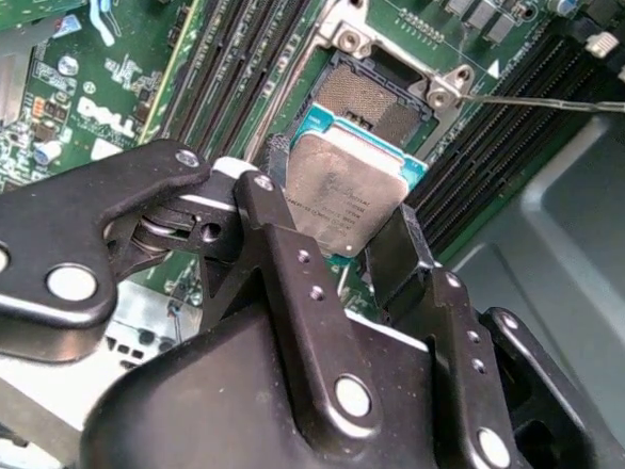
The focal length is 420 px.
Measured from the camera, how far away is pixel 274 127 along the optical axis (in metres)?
0.192

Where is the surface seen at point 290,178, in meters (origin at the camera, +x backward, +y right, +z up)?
(-0.140, -0.007, 0.019)

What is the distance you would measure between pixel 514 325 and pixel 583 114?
0.132 meters

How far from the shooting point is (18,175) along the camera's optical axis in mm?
207

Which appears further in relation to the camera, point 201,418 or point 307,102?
point 307,102

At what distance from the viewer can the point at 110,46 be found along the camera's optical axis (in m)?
0.172

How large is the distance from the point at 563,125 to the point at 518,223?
4.9 centimetres

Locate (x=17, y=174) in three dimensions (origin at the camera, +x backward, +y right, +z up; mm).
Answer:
(-206, -148, 30)

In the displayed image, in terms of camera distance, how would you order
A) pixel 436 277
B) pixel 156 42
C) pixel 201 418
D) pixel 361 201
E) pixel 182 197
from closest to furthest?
pixel 201 418 < pixel 182 197 < pixel 436 277 < pixel 361 201 < pixel 156 42

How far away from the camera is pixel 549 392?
3.84 inches

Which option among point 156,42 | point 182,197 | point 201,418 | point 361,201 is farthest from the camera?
point 156,42

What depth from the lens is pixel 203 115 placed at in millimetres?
187

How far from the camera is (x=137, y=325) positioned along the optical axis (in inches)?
11.48

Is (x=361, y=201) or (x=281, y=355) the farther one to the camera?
(x=361, y=201)

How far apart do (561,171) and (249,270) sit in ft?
0.589

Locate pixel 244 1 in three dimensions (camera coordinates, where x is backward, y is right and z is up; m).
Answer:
(-0.161, -0.026, 0.091)

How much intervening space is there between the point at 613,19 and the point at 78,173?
200mm

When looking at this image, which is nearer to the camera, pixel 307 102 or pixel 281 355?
pixel 281 355

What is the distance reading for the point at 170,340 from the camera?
301mm

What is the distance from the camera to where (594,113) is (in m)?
0.194

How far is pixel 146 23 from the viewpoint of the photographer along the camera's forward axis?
16.8cm

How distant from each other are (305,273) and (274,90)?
12.5 centimetres

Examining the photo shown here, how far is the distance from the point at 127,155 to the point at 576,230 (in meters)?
0.180
